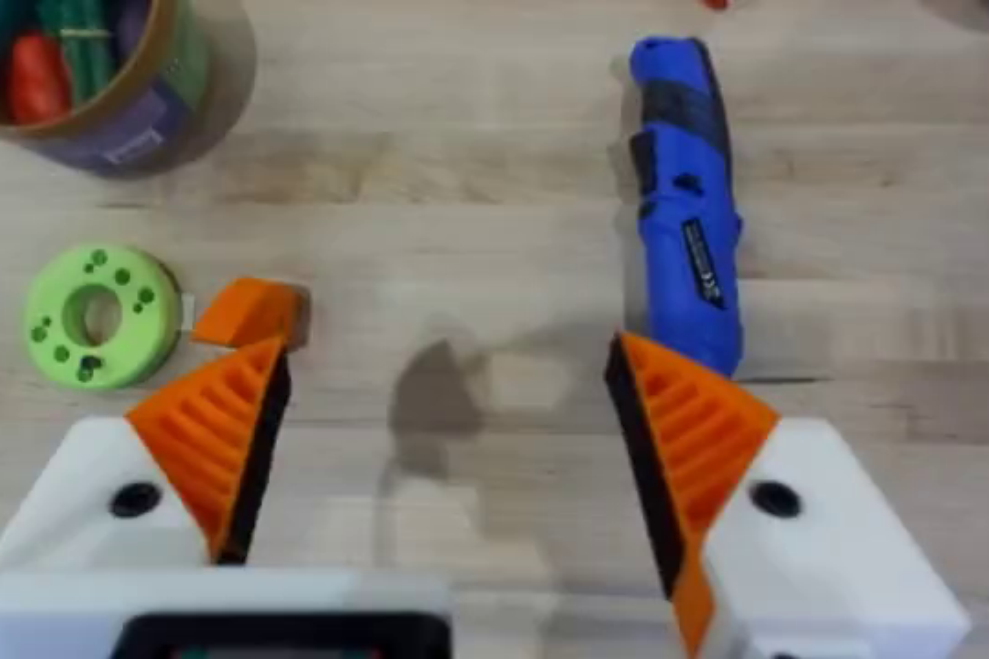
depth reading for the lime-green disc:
39.8cm
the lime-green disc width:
9.1cm
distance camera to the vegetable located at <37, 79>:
36.8cm
